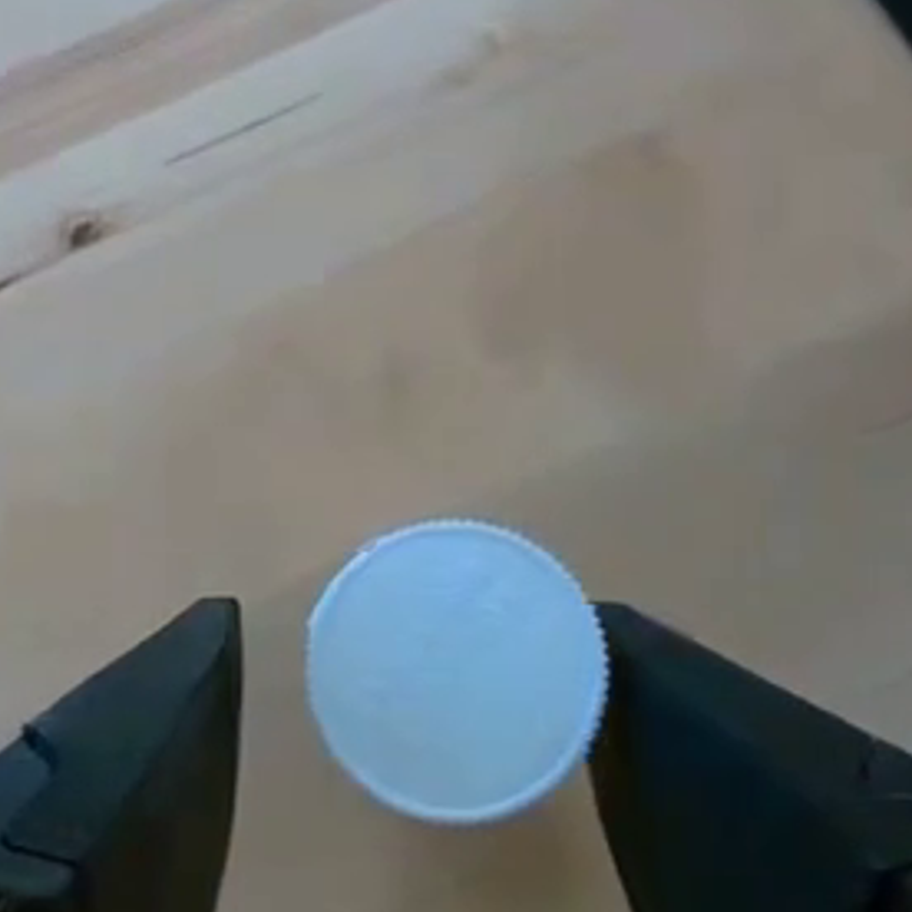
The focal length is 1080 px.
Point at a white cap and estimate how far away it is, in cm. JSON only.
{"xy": [460, 669], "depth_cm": 9.1}
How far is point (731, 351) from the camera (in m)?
0.164
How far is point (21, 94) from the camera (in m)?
0.196
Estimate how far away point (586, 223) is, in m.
0.173
